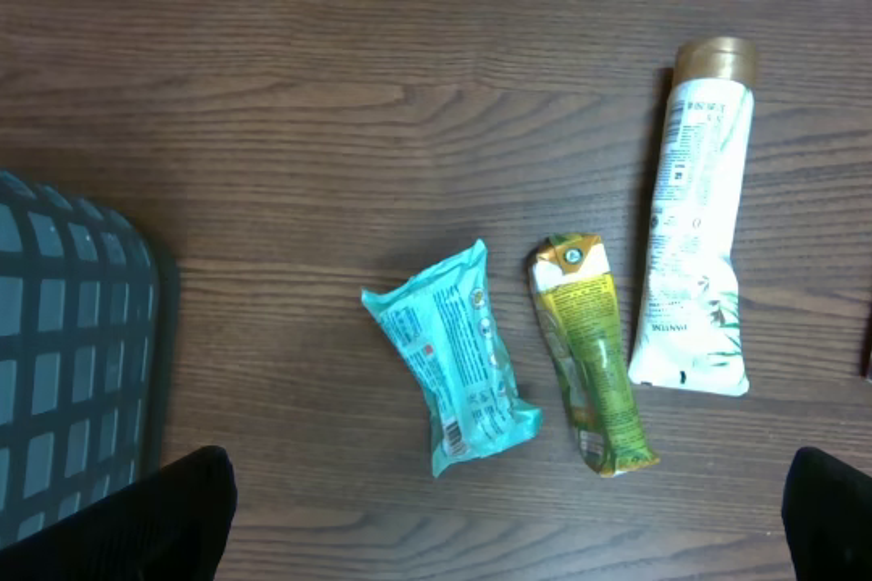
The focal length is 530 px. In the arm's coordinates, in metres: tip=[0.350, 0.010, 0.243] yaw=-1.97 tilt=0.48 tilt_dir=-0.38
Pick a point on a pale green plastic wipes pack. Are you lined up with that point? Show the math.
Pale green plastic wipes pack: pixel (435, 317)
Spot straight below the gripper: (501, 357)
Gap right in the picture ≈ -0.040 m
Gap up in the picture ≈ 0.023 m
Picture right, in the arm's axes = (cos(yaw), sin(yaw)) = (cos(-1.97), sin(-1.97)) = (-0.389, -0.921)
Picture up, in the arm's axes = (-sin(yaw), cos(yaw)) = (0.921, -0.389)
Move = gap right * picture right + gap up * picture up = -0.040 * (-0.389, -0.921) + 0.023 * (0.921, -0.389) = (0.037, 0.028) m
Goal = tip + move = (0.350, 0.010) + (0.037, 0.028) = (0.387, 0.038) m
Length of the move = sqrt(0.037^2 + 0.028^2) = 0.046 m
Lined up (within 0.02 m)? 0.046 >= 0.02, so no
